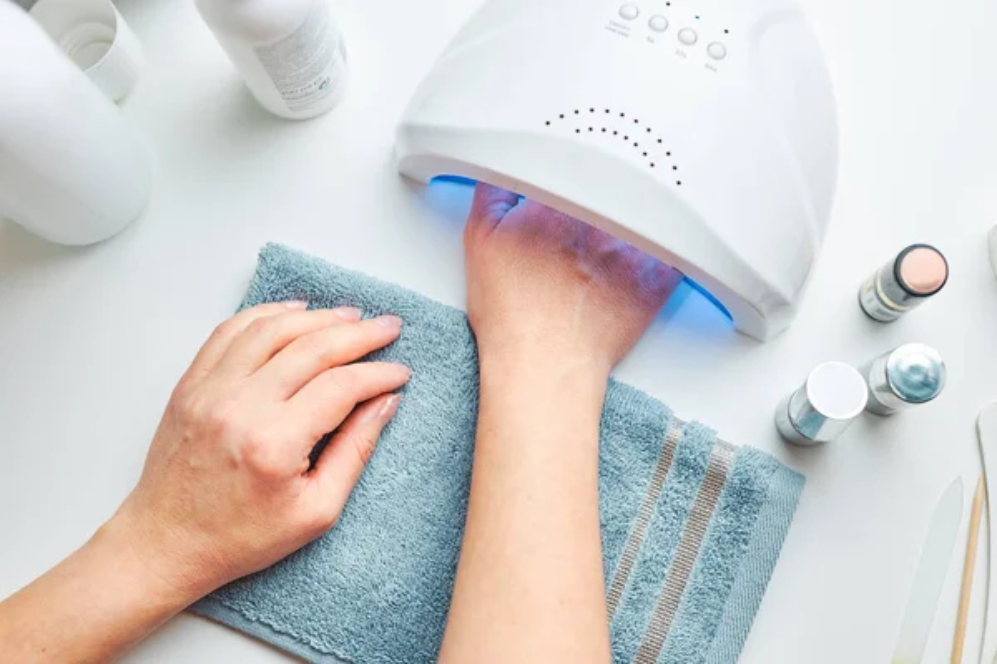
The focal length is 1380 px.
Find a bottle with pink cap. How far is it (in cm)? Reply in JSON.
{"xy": [904, 283], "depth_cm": 65.4}
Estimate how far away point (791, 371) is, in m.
0.69
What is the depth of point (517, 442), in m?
0.64
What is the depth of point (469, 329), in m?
0.68
